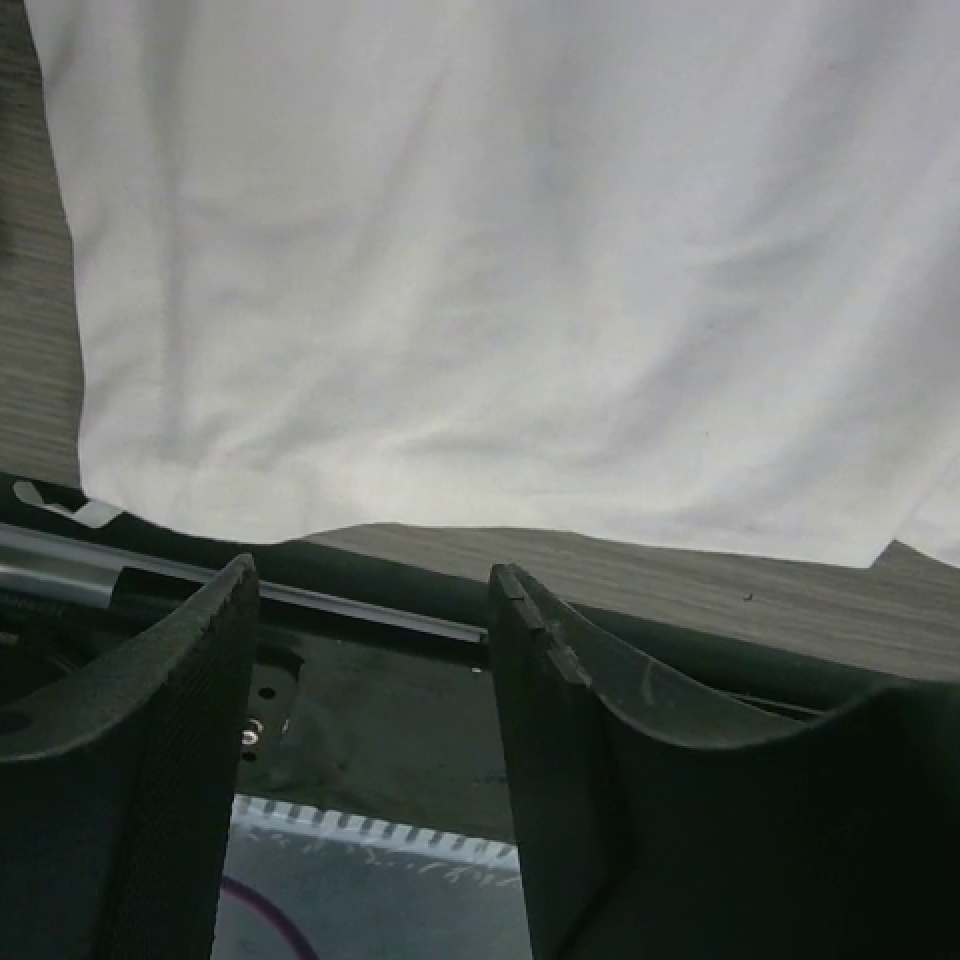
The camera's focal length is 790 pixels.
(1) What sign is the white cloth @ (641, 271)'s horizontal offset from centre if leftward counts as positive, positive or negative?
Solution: negative
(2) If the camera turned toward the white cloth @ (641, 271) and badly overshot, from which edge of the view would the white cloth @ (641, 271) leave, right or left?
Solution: left
